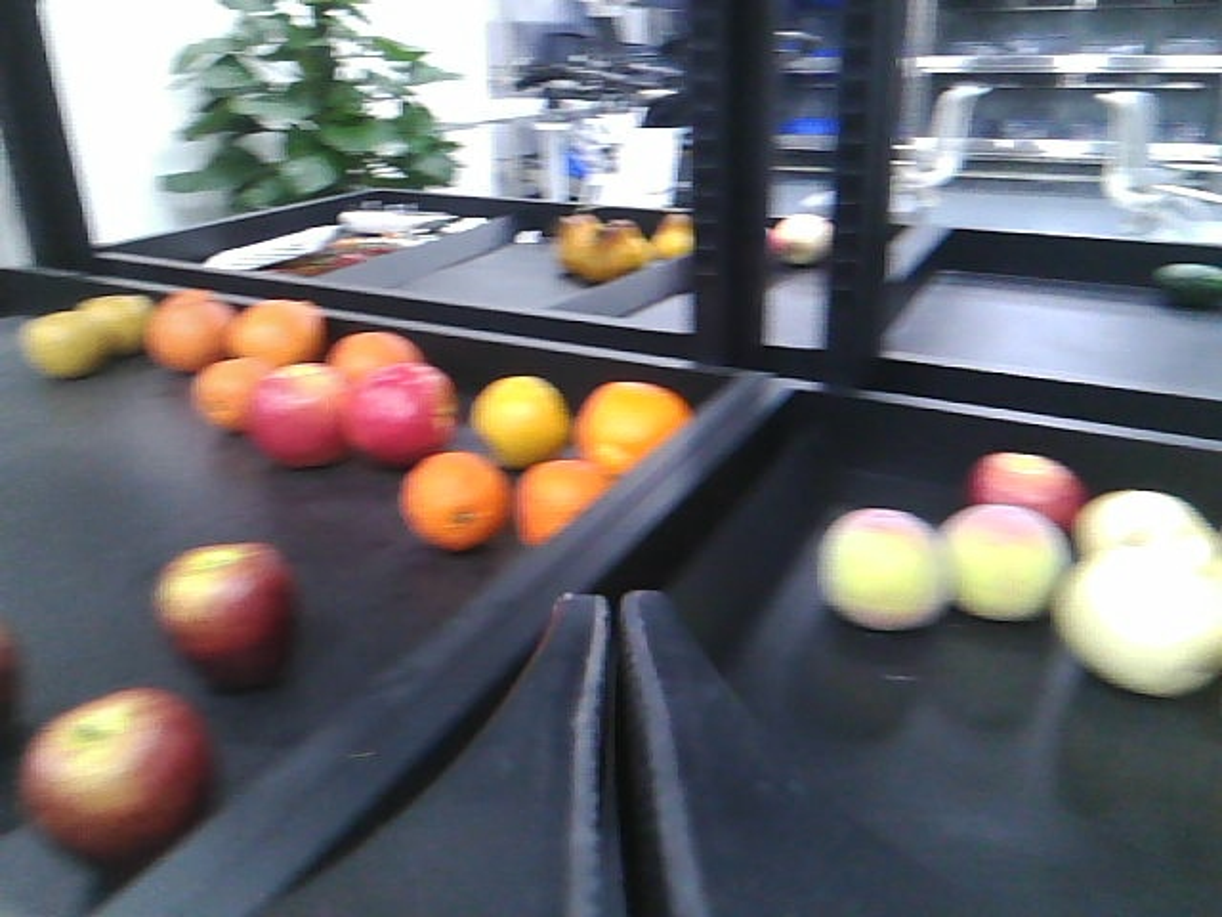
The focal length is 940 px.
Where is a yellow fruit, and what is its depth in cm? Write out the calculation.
Position in the image: (520, 415)
Edges: (489, 445), (558, 391)
Size in pixels = sqrt((558 - 489)^2 + (445 - 391)^2) = 88 px
True size ≈ 7.8 cm
Distance from the camera = focal length * true size / size in pixels = 940 * 7.8 / 88 = 83.3 cm
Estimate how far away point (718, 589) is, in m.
0.66
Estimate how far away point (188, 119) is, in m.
2.99
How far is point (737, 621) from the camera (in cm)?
63.3
